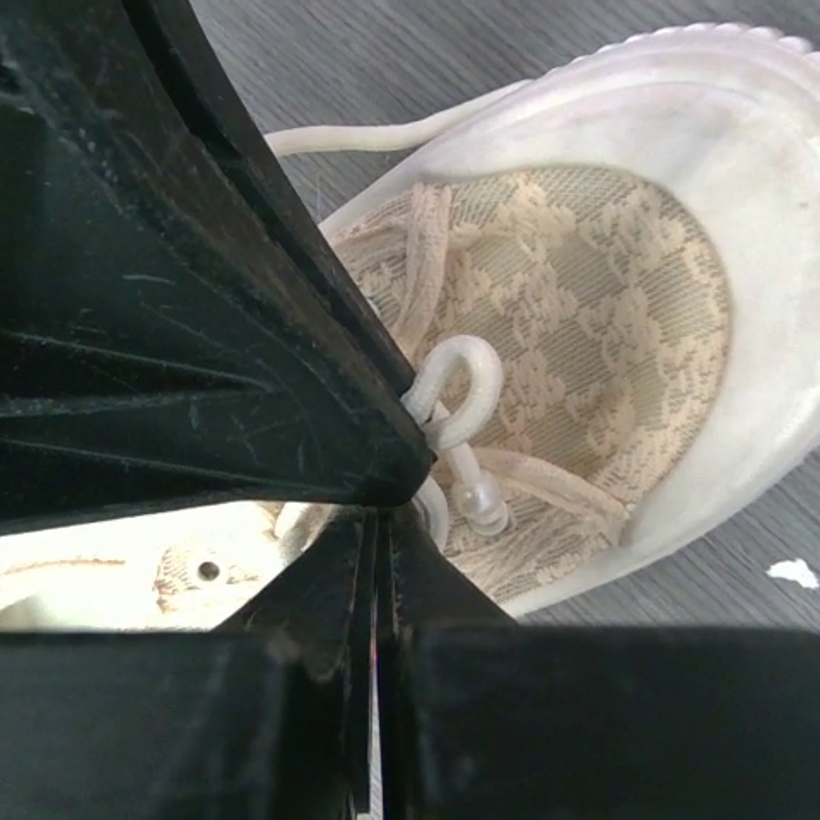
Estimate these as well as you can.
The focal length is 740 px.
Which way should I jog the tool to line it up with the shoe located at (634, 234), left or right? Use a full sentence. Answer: Relative to the end effector, the shoe located at (634, 234) falls on the right.
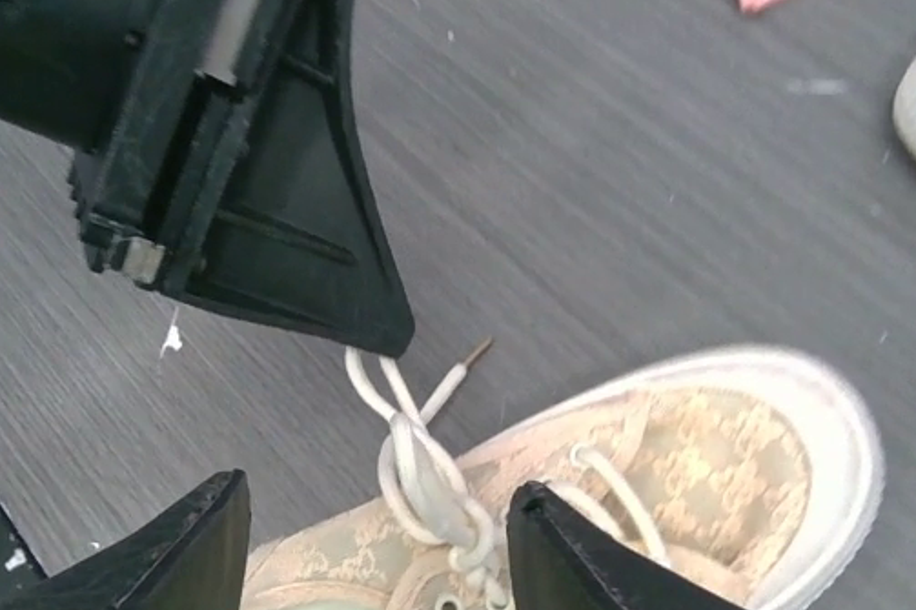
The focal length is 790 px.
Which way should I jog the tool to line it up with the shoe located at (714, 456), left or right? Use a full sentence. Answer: Relative to the end effector, the shoe located at (714, 456) falls on the right.
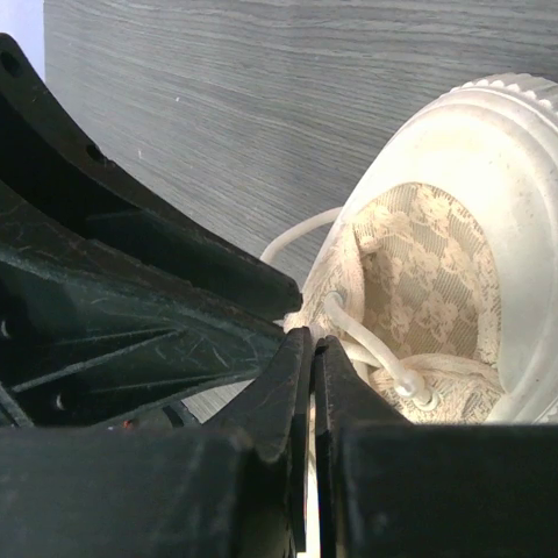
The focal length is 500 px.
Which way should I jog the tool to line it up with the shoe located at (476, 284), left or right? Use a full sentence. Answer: Relative to the end effector, the shoe located at (476, 284) falls on the right.
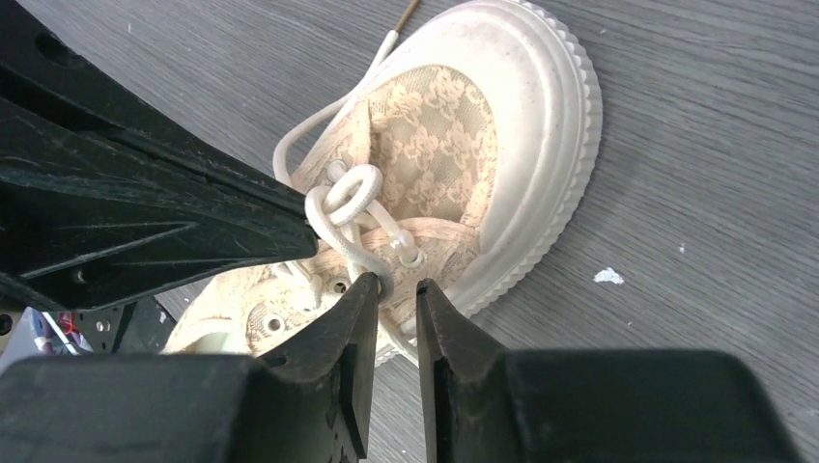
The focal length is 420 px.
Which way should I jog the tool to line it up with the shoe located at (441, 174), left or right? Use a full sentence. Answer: Relative to the end effector, the shoe located at (441, 174) falls on the right.
